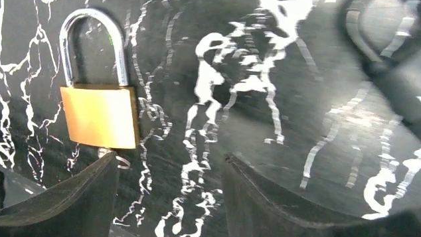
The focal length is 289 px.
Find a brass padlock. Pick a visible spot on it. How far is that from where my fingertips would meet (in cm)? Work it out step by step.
Where the fingertips would meet: pixel (157, 156), depth ≈ 14.9 cm
Brass padlock: pixel (100, 114), depth ≈ 23.2 cm
Ahead = object depth − fingertip depth = 23.2 − 14.9 = 8.3 cm
Right of the fingertips ≈ -5.0 cm
Down from the fingertips ≈ -2.4 cm
Straight-line distance = √(ahead² + right² + down²) = √(8.3² + (-5.0)² + (-2.4)²) = 10.0 cm
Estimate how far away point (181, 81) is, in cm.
21.4
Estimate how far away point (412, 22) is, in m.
0.153
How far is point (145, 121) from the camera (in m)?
0.239
